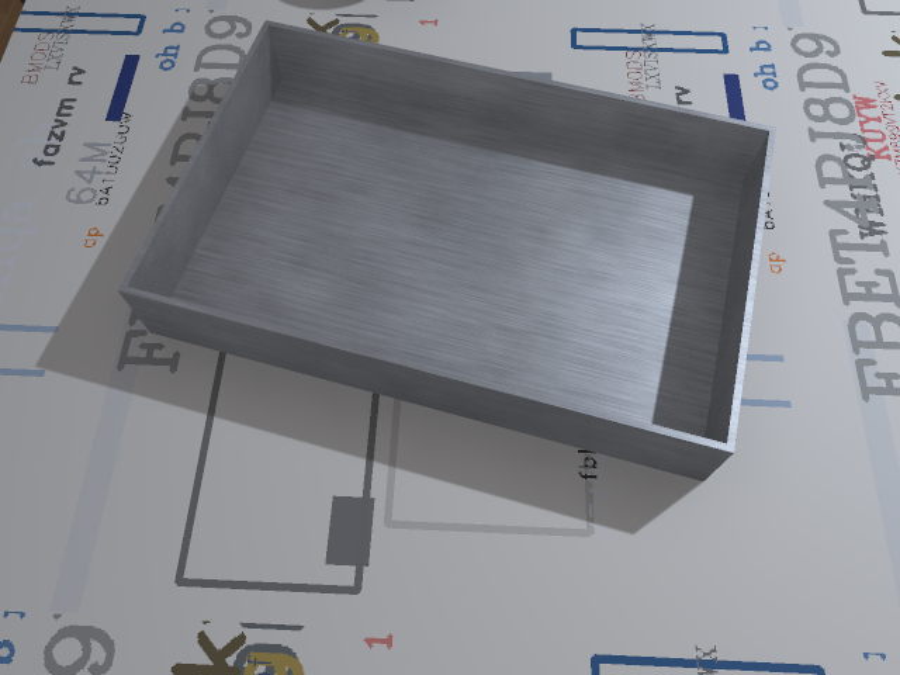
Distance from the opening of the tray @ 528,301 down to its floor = 4.0 cm
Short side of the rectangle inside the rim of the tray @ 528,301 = 17.3 cm
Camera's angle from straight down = 26 degrees
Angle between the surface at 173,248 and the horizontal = 90 degrees
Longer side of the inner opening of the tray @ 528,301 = 27.3 cm
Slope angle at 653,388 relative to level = 0 degrees
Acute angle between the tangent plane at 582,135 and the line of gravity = 0 degrees
